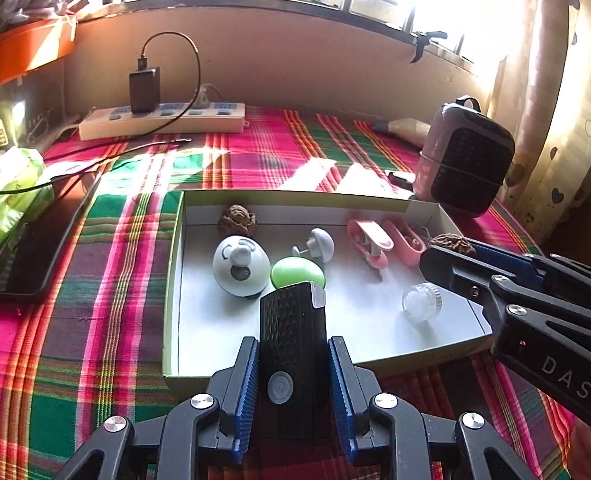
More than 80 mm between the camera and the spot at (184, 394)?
Yep
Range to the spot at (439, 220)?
27 cm, roughly.
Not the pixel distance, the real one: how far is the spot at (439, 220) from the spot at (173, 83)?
Around 50 cm.
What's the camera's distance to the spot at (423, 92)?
Estimated at 54 cm.
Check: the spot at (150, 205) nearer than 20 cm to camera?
Nope
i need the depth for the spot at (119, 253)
20 cm or so.
